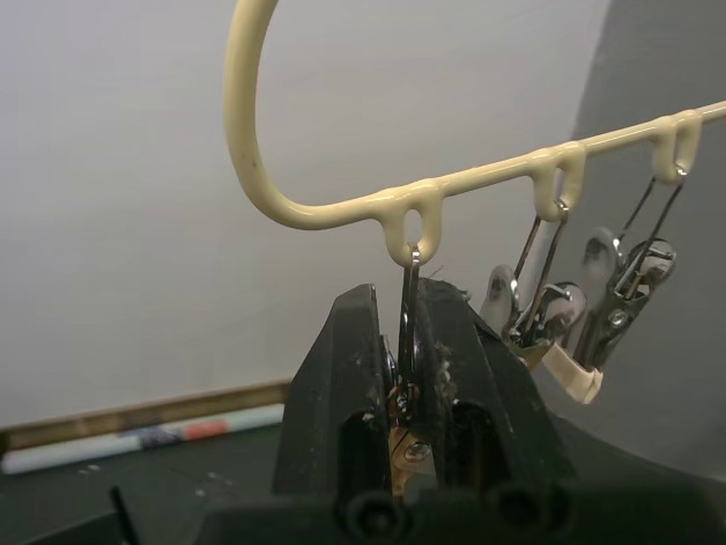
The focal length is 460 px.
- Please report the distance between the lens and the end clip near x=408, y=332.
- It's roughly 9.0 cm from the lens.
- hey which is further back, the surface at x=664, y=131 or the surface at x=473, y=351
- My answer is the surface at x=664, y=131.
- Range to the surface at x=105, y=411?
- 94.6 cm or so.
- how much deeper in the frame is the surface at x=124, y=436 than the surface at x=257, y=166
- The surface at x=124, y=436 is farther by 86.5 cm.
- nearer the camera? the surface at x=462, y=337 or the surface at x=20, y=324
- That's the surface at x=462, y=337.
